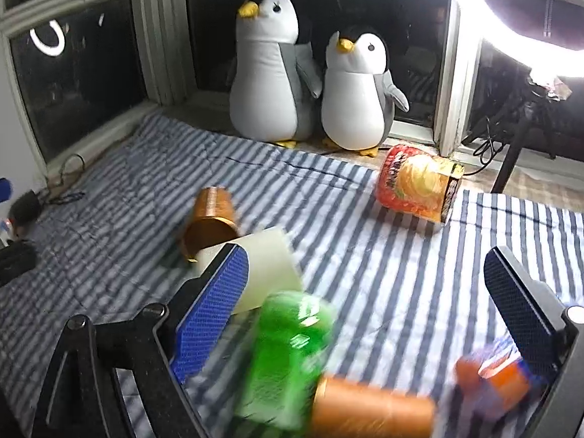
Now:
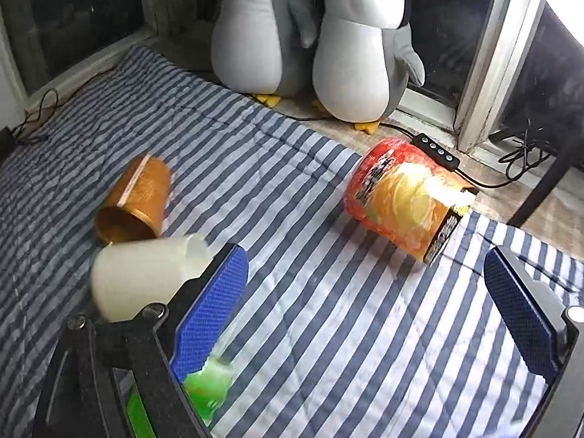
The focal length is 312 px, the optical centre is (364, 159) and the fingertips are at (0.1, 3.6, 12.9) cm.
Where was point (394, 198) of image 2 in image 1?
[412, 178]
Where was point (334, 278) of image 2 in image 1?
[382, 247]
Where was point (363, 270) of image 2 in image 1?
[400, 238]
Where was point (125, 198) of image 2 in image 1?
[212, 213]
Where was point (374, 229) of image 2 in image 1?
[401, 208]
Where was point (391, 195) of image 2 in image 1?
[410, 176]
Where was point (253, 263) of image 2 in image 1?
[319, 250]
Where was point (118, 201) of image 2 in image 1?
[206, 215]
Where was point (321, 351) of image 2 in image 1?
[389, 295]
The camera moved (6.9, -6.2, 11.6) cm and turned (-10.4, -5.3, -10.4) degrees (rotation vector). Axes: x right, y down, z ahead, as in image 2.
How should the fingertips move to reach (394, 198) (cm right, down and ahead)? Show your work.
Same point in image 1: (412, 178)
Lens distortion: small
With the camera's turn undone = (412, 178) rotated by (10.4, 5.3, 10.4) degrees = (443, 133)
Parallax in y = 133 - 198 = -65 px
Pixels from centre = 133 - 159 = -26 px
Depth = (focal length × move down - pixels from centre × move ahead) / parallax = (312 × (-6.2) - (-26) × 11.6) / (-65) = (-1934.4 - (-301.6)) / (-65) = -1632.8 / (-65) = 25.1 cm
Right of the camera = (x - centre x) × depth / focal length = (394 - 364) × 25.1 / 312 = 2.4 cm
Down from the camera = (y - centre y) × depth / focal length = (198 - 159) × 25.1 / 312 = 3.1 cm
Offset = (right, down, depth) - fingertips = (2.4, 3.1, 25.1) - (0.1, 3.6, 12.9) = (2.3, -0.5, 12.2) cm
Between the fingers? no
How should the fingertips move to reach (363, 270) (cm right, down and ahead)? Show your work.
Same point in image 1: (400, 238)
Lens distortion: small
With the camera's turn undone = (400, 238) rotated by (10.4, 5.3, 10.4) degrees = (418, 188)
Parallax in y = 188 - 270 = -82 px
Pixels from centre = 188 - 159 = 29 px
Depth = (focal length × move down - pixels from centre × move ahead) / parallax = (312 × (-6.2) - 29 × 11.6) / (-82) = (-1934.4 - 336.4) / (-82) = -2270.8 / (-82) = 27.7 cm
Right of the camera ≈ -0.1 cm
Down from the camera ≈ 10.3 cm
Offset = (right, down, depth) - fingertips = (-0.1, 10.3, 27.7) - (0.1, 3.6, 12.9) = (-0.2, 6.7, 14.8) cm
Between the fingers? no
